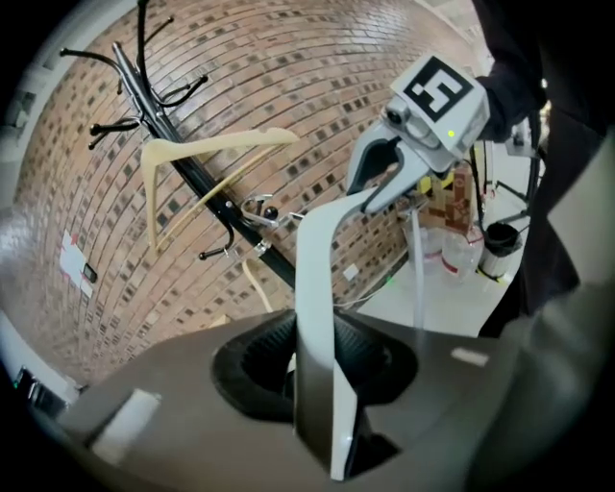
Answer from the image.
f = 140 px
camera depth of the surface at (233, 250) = 21.7 inches
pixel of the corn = not in this picture
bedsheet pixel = can't see any bedsheet
